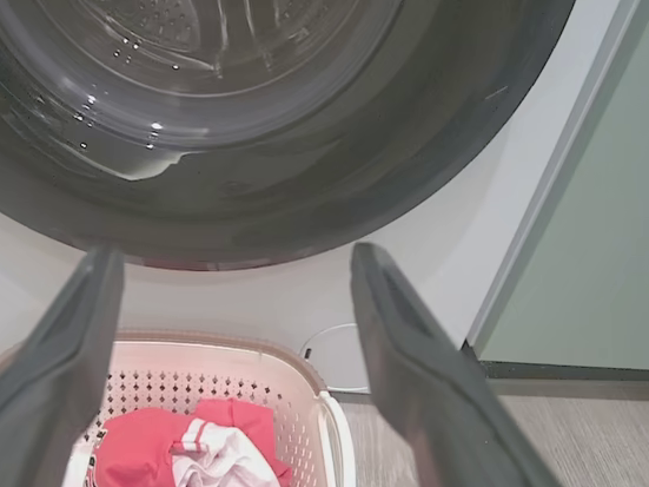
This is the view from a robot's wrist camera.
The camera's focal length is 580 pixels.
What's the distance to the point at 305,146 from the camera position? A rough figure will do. About 0.44 m.
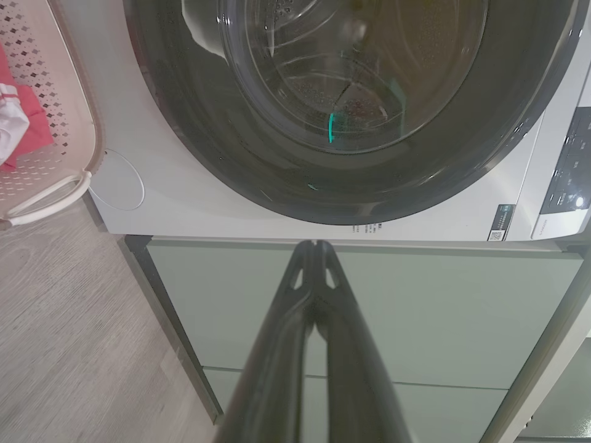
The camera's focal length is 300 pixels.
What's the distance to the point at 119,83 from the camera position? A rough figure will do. About 0.45 m.
